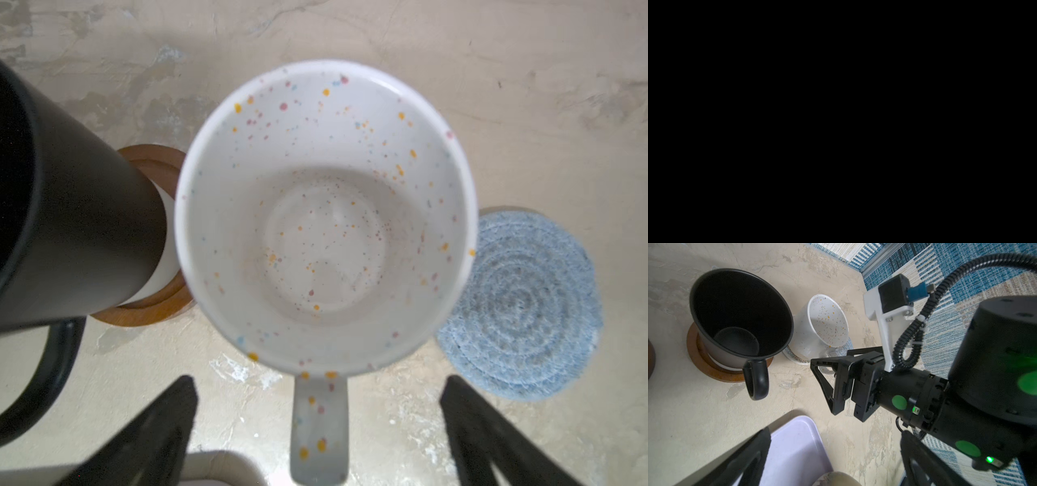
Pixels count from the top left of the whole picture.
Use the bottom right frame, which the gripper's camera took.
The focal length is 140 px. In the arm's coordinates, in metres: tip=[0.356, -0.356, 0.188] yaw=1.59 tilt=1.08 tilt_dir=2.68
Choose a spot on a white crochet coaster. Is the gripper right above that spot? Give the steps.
White crochet coaster: pixel (795, 357)
Going straight down, the gripper lands at: (761, 433)
Gap right in the picture ≈ 0.033 m
Gap up in the picture ≈ 0.125 m
Picture right, in the arm's axes = (cos(yaw), sin(yaw)) = (cos(1.59), sin(1.59)) = (-0.019, 1.000)
Picture up, in the arm's axes = (-sin(yaw), cos(yaw)) = (-1.000, -0.019)
Move = gap right * picture right + gap up * picture up = 0.033 * (-0.019, 1.000) + 0.125 * (-1.000, -0.019) = (-0.126, 0.031) m
Goal = tip + move = (0.356, -0.356) + (-0.126, 0.031) = (0.230, -0.325) m
Length of the move = sqrt((-0.126)^2 + 0.031^2) = 0.130 m
Lined up (within 0.02 m)? 0.130 >= 0.02, so no
